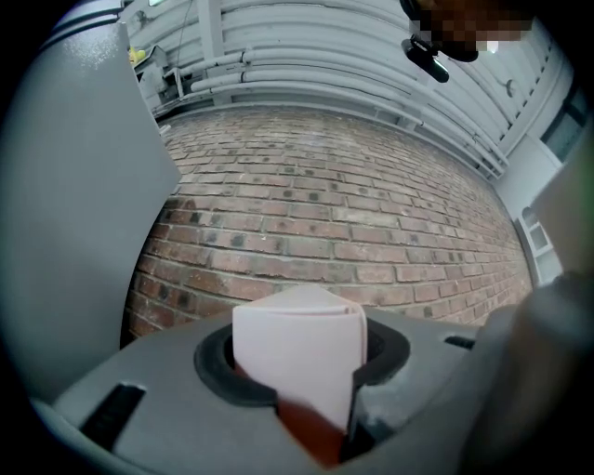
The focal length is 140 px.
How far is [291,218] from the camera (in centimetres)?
39.3

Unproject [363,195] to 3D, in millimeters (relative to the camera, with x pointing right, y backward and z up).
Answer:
(235, -453, 147)

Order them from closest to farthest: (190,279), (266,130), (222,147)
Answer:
(190,279) < (222,147) < (266,130)

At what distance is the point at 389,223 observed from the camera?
1.338ft

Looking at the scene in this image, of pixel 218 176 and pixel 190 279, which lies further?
pixel 218 176

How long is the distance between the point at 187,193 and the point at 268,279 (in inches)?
16.68

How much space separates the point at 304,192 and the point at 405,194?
0.429 meters

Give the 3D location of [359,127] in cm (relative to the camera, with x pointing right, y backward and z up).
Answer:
(41.9, -75.3, 74.1)

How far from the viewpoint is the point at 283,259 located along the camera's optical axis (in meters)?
0.338

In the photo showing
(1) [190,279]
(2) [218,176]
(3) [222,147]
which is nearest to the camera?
(1) [190,279]

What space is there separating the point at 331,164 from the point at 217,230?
479 mm

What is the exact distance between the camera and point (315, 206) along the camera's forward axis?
0.416m

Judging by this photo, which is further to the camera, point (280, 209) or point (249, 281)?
point (280, 209)

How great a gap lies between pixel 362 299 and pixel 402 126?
1704mm

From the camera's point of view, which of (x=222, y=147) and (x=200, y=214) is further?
(x=222, y=147)

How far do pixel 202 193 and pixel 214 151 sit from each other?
0.283 metres

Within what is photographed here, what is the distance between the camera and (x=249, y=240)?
14.02 inches

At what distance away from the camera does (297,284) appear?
0.314 meters

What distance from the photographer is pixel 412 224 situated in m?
0.415

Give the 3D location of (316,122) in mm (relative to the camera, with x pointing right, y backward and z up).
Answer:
(121, -725, 724)

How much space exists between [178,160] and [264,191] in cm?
53.1

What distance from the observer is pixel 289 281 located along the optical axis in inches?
12.48

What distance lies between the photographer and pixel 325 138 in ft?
2.050
